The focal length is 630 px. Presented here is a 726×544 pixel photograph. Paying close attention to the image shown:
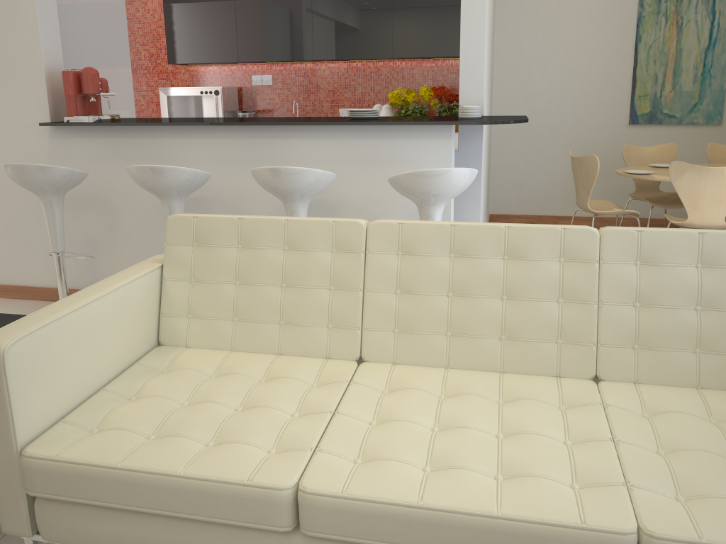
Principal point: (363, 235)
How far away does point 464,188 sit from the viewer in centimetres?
311

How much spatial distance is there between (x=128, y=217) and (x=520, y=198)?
4018 mm

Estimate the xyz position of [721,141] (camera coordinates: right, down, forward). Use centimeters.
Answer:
(343, -90, 600)

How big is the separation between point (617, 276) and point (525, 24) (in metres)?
4.73

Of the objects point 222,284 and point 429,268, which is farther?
point 222,284

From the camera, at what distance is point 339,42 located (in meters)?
6.23

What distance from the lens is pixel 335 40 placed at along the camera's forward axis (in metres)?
6.24

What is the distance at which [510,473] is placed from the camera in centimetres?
158

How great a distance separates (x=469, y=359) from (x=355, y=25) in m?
4.77

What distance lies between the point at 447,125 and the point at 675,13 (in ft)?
12.1

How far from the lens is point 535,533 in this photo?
1390 millimetres

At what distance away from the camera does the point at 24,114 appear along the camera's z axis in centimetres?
404

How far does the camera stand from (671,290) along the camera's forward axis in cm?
200

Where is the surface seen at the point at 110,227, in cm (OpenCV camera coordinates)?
(-165, -5, 409)

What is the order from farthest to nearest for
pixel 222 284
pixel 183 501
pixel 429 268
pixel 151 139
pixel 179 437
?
1. pixel 151 139
2. pixel 222 284
3. pixel 429 268
4. pixel 179 437
5. pixel 183 501

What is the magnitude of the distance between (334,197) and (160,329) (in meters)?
1.58

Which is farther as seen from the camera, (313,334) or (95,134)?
(95,134)

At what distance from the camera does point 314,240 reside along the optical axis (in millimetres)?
2263

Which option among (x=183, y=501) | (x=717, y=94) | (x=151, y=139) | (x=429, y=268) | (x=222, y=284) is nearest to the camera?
(x=183, y=501)

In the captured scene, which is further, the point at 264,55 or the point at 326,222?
the point at 264,55

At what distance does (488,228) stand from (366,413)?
0.74 m

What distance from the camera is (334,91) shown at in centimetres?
671

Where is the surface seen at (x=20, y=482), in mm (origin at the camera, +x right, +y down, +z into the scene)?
(-940, 681, 1724)
